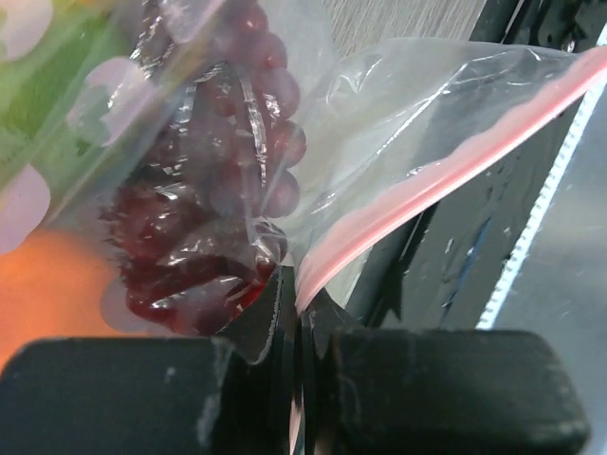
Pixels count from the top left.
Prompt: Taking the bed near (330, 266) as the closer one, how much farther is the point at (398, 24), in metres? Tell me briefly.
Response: There isn't a bed in this view.

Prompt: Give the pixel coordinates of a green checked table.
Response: I can't see the green checked table here.

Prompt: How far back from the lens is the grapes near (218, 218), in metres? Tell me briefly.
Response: 0.178 meters from the camera.

